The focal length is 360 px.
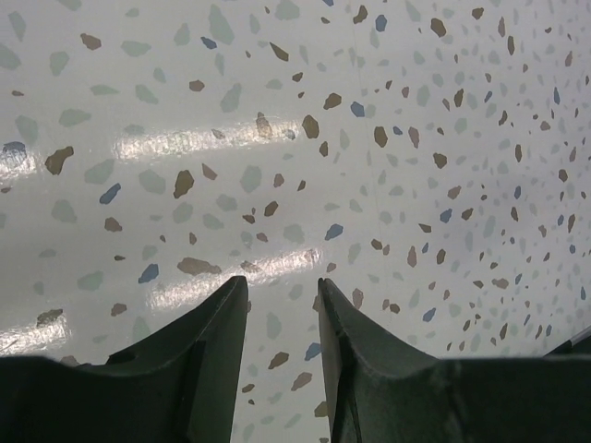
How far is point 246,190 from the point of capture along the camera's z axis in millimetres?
269

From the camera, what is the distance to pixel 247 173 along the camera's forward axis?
26.8cm

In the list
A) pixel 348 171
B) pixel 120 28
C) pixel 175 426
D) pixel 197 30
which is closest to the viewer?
pixel 175 426

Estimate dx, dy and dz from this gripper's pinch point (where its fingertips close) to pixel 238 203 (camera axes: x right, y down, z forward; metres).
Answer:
(-0.038, -0.040, 0.119)

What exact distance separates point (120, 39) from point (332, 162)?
0.567ft

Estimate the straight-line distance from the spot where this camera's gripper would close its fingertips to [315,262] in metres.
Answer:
0.153

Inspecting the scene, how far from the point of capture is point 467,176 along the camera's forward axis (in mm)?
378

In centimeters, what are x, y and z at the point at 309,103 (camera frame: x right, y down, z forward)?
(0.7, -9.7, 28.8)

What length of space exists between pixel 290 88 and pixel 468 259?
0.261 m

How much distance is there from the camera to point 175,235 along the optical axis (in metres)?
0.248

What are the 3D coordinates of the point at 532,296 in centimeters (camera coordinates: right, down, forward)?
(28.9, 9.1, 44.6)

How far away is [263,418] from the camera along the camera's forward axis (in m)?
0.288

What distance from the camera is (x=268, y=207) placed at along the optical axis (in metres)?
0.278

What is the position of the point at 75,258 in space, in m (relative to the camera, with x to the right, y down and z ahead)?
(-0.141, 0.021, 0.222)

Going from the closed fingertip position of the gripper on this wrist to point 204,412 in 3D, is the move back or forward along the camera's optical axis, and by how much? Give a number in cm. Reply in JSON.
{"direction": "back", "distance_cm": 6.9}

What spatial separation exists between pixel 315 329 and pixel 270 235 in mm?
91

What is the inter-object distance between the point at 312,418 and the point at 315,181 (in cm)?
20.4

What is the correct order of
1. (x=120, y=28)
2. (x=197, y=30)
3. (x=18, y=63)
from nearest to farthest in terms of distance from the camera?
(x=18, y=63), (x=120, y=28), (x=197, y=30)

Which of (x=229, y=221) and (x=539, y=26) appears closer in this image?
(x=229, y=221)

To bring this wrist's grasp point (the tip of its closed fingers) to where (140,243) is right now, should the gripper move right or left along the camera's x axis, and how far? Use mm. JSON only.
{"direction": "left", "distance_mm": 99}

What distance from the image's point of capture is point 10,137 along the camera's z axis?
203mm

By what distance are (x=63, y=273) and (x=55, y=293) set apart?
12mm

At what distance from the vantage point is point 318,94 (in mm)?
291

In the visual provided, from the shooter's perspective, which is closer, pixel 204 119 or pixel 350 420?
pixel 350 420

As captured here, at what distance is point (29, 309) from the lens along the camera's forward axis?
0.212 m

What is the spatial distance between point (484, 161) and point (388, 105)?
14.2 centimetres
